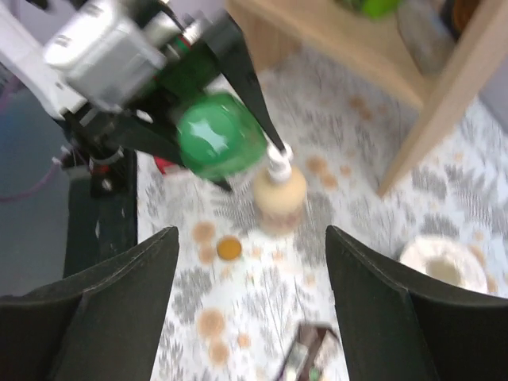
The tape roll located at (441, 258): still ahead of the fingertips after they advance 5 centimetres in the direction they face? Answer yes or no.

yes

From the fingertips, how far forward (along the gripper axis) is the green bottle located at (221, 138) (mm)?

36 millimetres

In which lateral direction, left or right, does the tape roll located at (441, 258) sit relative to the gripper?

right

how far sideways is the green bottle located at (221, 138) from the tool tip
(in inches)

left 0.6 inches

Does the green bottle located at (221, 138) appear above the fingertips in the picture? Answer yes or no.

yes

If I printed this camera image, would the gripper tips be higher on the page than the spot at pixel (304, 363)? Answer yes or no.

yes

